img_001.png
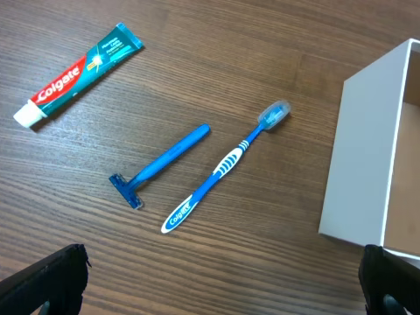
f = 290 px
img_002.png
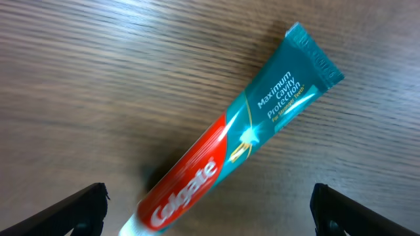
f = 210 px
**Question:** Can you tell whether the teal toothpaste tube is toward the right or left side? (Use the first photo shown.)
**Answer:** left

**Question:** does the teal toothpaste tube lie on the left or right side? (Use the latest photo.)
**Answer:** right

